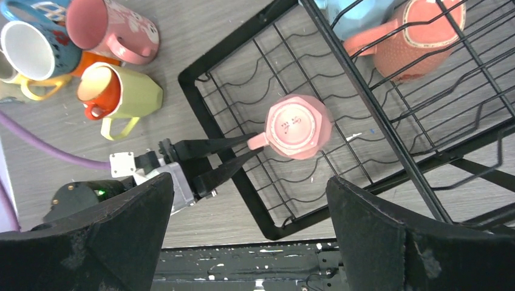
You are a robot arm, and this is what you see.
What's the minimum gripper opening that fits around the orange mug located at [99, 90] (cm)? Number only. 6.1
Edge to edge, how wide is the pink mug located at [296, 134] (cm)? Number only. 7.3
